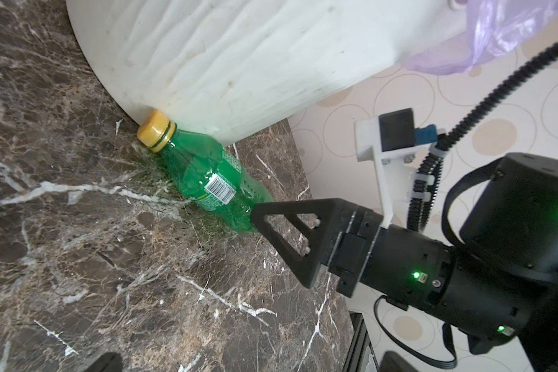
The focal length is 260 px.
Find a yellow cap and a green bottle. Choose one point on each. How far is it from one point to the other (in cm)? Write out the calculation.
Yellow cap: at (150, 133), depth ≈ 21.5 cm
Green bottle: at (209, 176), depth ≈ 23.8 cm
Gap in the image plane ≈ 5.5 cm
Depth gap = 23.8 − 21.5 = 2.3 cm
Total distance = √(gap in the image plane² + depth gap²) = √(5.5² + 2.3²) = 6.0 cm
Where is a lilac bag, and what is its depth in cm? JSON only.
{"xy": [506, 15], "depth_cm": 14.1}
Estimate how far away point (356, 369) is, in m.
0.537
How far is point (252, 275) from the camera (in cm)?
33.8
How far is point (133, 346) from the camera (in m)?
0.201
